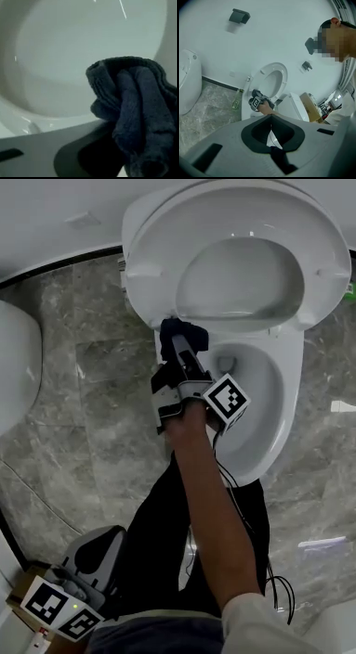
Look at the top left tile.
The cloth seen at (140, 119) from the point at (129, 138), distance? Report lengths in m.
Approximately 0.014 m.
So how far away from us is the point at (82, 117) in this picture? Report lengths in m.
Approximately 0.196 m.
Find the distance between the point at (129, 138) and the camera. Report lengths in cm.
Approximately 7.9 cm.
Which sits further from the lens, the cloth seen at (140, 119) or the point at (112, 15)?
The point at (112, 15).
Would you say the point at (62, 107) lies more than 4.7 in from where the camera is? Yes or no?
Yes.
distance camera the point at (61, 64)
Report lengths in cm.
Approximately 19.4 cm.
